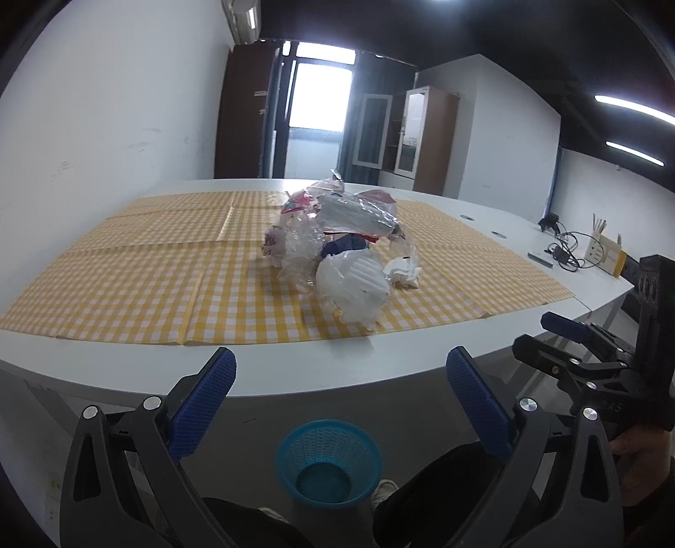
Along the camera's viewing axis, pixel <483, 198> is 2540 mm out.
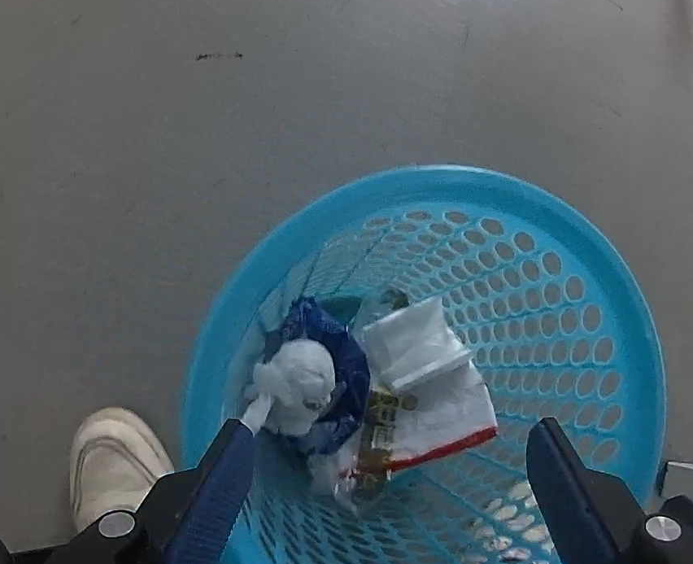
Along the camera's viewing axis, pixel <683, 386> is 552 mm out.
